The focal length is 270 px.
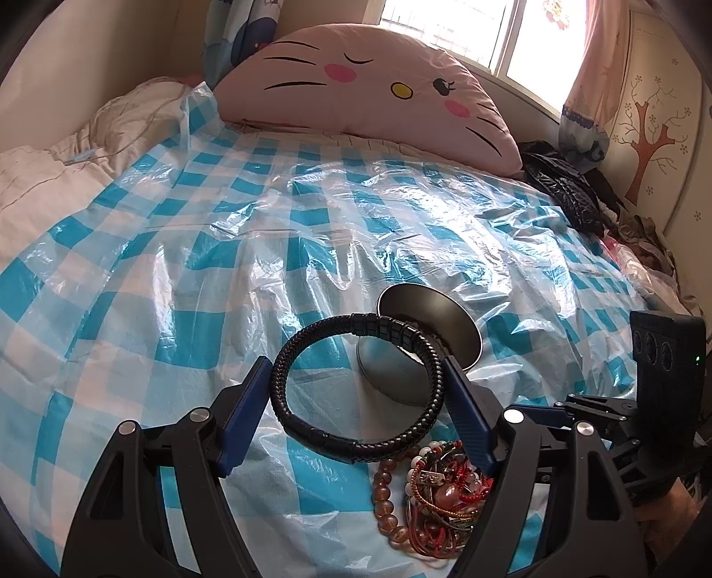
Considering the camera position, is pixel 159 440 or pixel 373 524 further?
pixel 373 524

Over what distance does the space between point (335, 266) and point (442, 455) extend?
0.694ft

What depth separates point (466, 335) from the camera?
23.2cm

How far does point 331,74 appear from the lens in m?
0.617

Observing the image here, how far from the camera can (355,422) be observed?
0.582ft

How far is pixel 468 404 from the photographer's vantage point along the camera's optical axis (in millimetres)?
83

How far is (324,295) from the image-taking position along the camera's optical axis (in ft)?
0.843

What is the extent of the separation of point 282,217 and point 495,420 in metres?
0.342

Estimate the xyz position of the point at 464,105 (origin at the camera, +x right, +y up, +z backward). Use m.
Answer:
(0.369, 0.611, -0.705)

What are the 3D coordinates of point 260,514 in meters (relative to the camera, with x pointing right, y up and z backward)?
(-0.051, -0.123, -0.106)

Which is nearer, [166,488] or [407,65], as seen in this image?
[166,488]

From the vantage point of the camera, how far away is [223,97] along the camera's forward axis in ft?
1.894

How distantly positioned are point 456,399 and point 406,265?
0.818 ft

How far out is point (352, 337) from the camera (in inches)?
9.31

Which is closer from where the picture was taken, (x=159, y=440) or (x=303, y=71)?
(x=159, y=440)

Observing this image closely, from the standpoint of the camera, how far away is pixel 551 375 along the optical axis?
0.239 m

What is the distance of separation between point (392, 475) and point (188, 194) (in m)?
0.445
